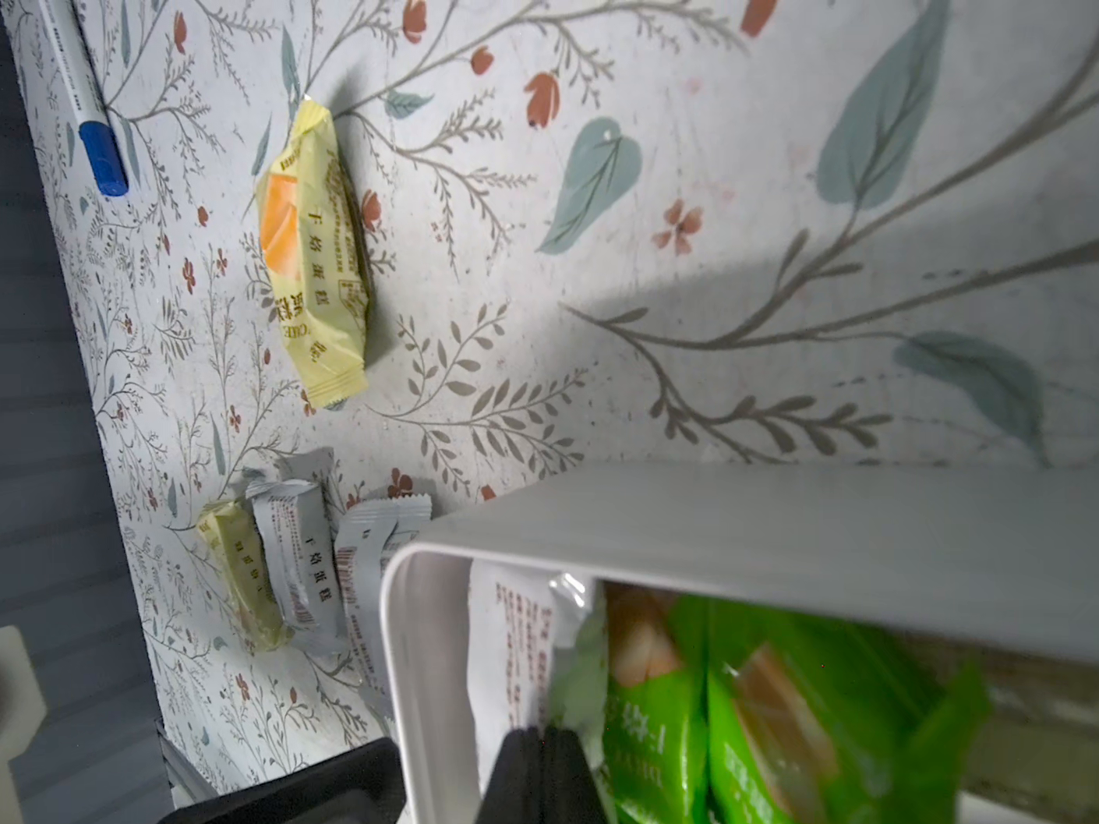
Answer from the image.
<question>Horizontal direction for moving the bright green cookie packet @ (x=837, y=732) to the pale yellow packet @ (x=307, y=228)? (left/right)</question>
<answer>Left</answer>
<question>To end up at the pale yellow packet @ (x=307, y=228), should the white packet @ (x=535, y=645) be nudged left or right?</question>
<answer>Left</answer>
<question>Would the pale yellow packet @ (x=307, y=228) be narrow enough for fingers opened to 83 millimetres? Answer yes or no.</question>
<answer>Yes</answer>
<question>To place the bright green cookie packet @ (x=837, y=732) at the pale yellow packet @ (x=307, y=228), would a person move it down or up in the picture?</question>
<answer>Up</answer>
